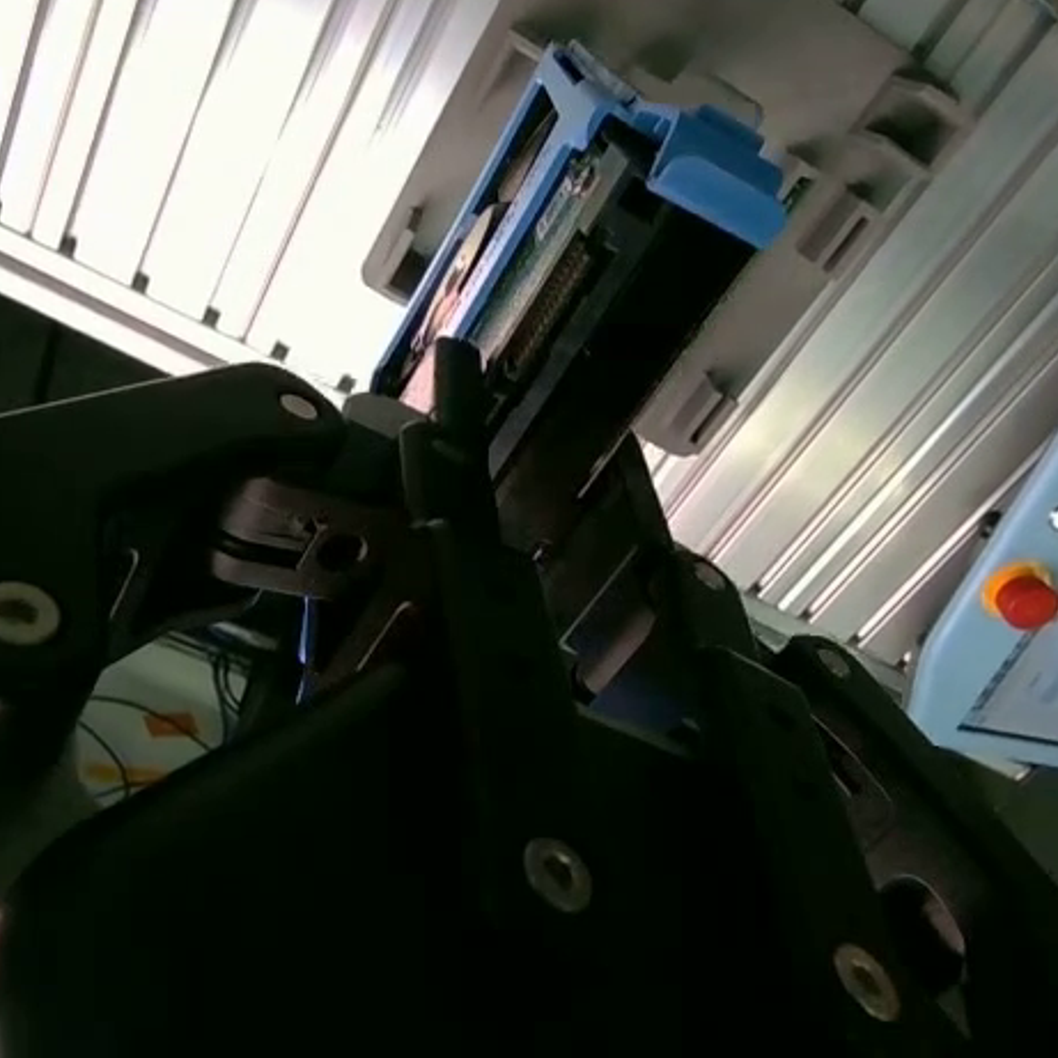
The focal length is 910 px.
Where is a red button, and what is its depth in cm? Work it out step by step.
Position in the image: (1029, 600)
Edges: (1006, 581), (1049, 623)
Size in pixels = √((1049 − 1006)² + (623 − 581)²) = 60 px
Real size ≈ 3.2 cm
Depth = focal length × real size / size in pixels = 910 × 3.2 / 60 = 48.5 cm
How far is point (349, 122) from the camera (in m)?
0.430
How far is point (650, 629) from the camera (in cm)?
11.9
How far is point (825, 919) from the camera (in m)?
0.074
